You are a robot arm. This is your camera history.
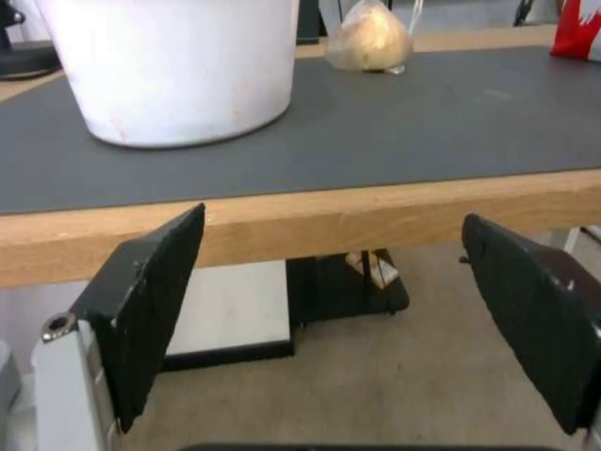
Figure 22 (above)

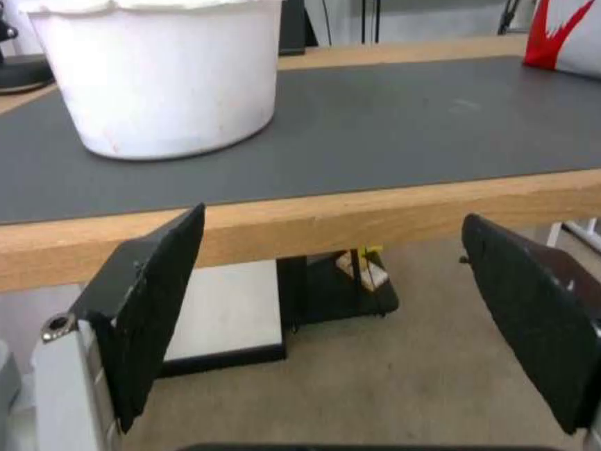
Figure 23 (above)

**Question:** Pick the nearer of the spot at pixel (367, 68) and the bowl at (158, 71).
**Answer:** bowl at (158, 71)

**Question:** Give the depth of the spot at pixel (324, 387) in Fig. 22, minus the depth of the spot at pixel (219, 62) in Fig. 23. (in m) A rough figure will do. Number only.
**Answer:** 0.8

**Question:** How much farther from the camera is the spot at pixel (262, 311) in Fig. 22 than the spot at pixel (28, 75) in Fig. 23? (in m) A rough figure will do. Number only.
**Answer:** 0.6

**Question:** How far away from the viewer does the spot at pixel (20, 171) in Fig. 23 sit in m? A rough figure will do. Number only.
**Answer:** 0.3

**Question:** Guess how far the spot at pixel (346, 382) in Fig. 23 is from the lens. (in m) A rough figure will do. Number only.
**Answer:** 1.1

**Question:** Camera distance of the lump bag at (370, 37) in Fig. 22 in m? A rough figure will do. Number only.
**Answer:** 0.4

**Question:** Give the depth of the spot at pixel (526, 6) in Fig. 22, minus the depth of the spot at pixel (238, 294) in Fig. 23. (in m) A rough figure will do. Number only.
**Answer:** 0.9

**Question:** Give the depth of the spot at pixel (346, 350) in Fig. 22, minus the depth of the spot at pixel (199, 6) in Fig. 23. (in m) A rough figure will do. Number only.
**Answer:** 1.0

